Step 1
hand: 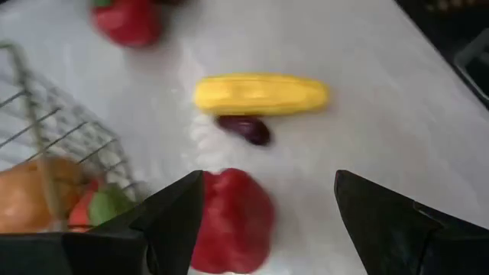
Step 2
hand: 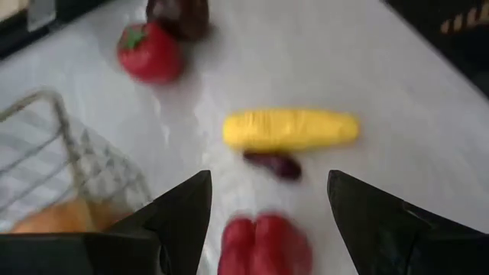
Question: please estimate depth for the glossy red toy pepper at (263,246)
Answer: 14.2 cm

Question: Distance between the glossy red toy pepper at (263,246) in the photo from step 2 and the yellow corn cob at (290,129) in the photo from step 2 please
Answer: 10.0 cm

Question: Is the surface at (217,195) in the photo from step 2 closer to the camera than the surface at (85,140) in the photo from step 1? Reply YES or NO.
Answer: YES

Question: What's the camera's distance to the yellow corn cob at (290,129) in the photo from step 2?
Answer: 20.8 cm

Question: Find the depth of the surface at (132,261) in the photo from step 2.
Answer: 4.7 cm

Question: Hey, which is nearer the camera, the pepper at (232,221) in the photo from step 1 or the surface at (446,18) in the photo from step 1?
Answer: The pepper at (232,221) in the photo from step 1

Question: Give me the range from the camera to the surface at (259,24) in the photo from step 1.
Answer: 27.7 cm

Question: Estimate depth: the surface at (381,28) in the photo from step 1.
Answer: 24.4 cm

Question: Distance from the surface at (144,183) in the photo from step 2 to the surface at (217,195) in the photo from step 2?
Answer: 8.3 cm

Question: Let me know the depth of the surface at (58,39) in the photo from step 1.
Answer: 33.9 cm

